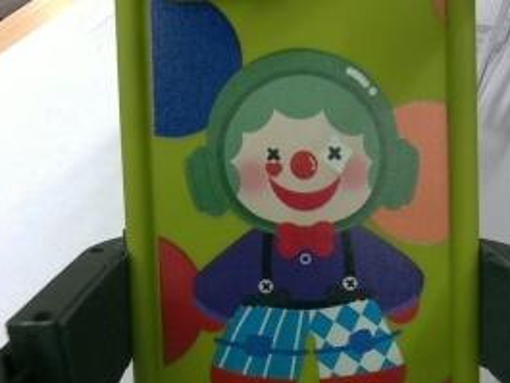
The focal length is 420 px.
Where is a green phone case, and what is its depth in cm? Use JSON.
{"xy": [301, 231], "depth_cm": 8.1}
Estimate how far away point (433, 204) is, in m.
0.081
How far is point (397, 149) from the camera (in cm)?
8.0
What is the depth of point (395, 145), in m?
0.080
